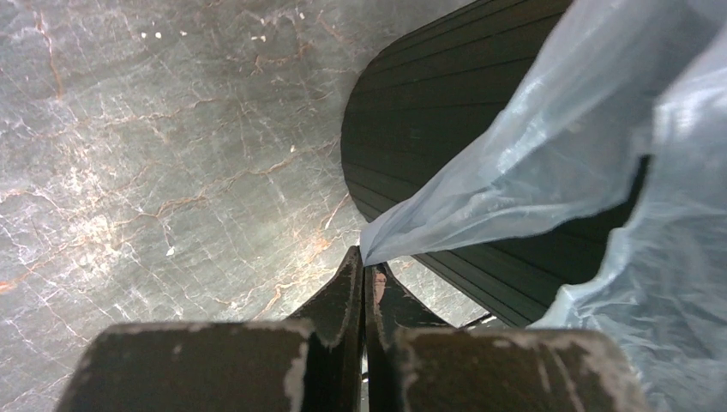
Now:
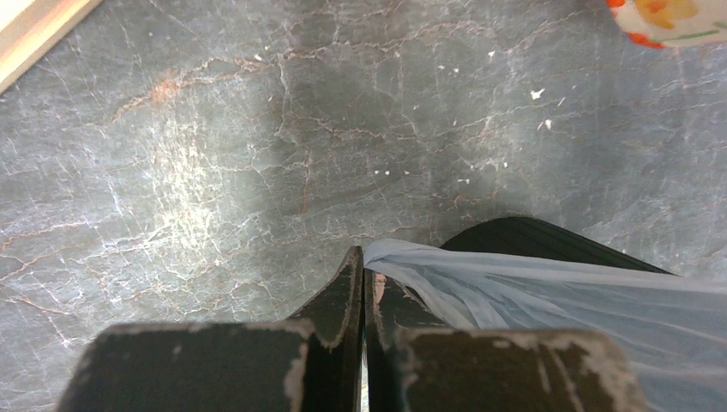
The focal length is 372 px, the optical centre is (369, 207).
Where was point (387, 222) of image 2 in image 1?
[182, 96]
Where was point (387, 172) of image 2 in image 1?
[158, 34]
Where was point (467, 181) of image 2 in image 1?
[263, 38]
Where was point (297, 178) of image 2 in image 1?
[34, 49]
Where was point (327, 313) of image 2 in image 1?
on the gripper
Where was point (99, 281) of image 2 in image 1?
out of view
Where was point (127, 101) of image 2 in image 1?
out of view
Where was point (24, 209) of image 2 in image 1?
out of view
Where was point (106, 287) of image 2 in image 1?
out of view
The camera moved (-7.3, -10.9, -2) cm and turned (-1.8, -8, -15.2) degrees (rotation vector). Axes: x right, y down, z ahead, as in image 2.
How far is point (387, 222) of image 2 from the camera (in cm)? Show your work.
Same point in image 1: (182, 96)
Lens distortion: small
With the camera's turn undone = (182, 96) rotated by (1.8, 8, 15.2) degrees = (276, 53)
Parallax in y = 53 - 222 = -169 px
Pixels from centre = 53 - 207 = -154 px
Depth = (focal length * move down - pixels from centre * move ahead) / parallax = (372 * (-10.9) - (-154) * (-2)) / (-169) = (-4054.8 - 308) / (-169) = -4362.8 / (-169) = 25.8 cm
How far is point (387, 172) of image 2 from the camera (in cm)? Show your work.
Same point in image 1: (158, 34)
Lens distortion: small
With the camera's turn undone = (158, 34) rotated by (1.8, 8, 15.2) degrees = (269, -11)
Parallax in y = -11 - 172 = -183 px
Pixels from centre = -11 - 207 = -218 px
Depth = (focal length * move down - pixels from centre * move ahead) / parallax = (372 * (-10.9) - (-218) * (-2)) / (-183) = (-4054.8 - 436) / (-183) = -4490.8 / (-183) = 24.5 cm
